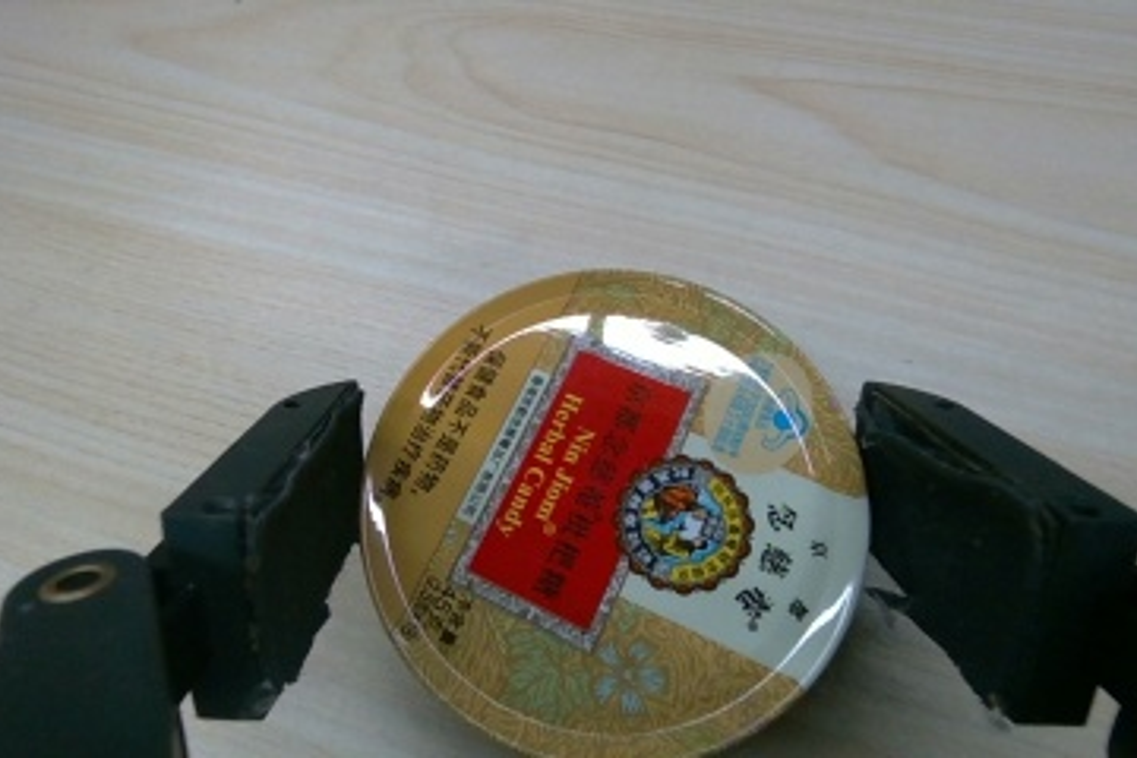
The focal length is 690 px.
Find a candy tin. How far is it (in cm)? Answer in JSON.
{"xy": [614, 535], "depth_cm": 9.2}
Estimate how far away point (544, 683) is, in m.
0.085
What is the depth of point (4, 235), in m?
0.156
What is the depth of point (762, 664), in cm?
8.4
